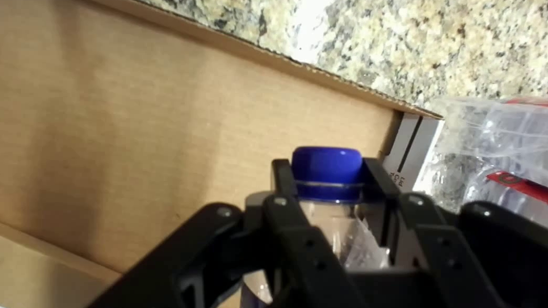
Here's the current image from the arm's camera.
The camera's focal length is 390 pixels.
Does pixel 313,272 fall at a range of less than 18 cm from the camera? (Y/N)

Y

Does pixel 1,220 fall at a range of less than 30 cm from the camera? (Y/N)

Y

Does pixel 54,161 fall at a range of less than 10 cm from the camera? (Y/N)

N

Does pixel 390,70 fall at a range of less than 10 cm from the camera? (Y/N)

N

